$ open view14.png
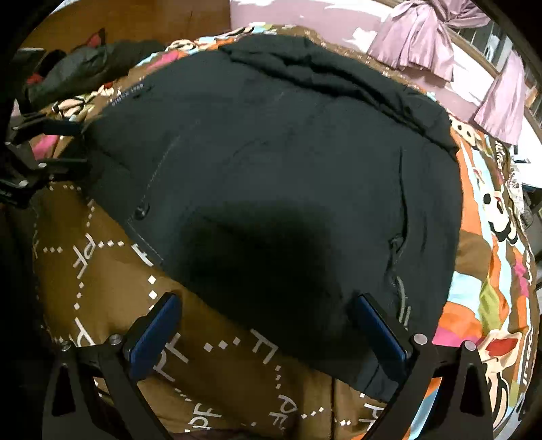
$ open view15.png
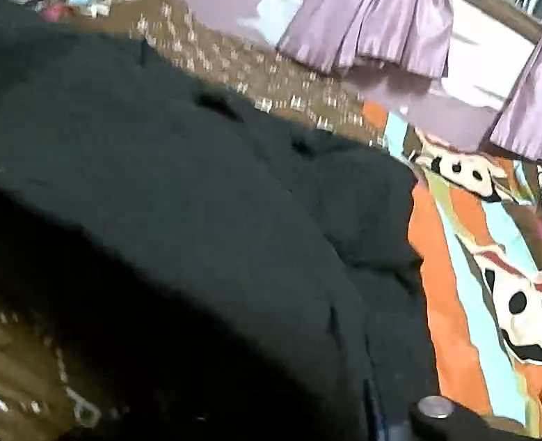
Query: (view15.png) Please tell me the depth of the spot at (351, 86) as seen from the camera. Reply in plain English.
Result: Approximately 1276 millimetres.
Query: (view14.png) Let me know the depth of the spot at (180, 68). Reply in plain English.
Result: It's about 206 millimetres away.
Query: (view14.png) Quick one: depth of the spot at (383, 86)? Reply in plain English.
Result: Close to 221 millimetres.
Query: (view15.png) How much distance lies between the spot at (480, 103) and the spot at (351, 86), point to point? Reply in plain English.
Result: Approximately 433 millimetres.
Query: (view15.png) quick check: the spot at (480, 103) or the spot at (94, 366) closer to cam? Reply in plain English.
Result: That's the spot at (94, 366).
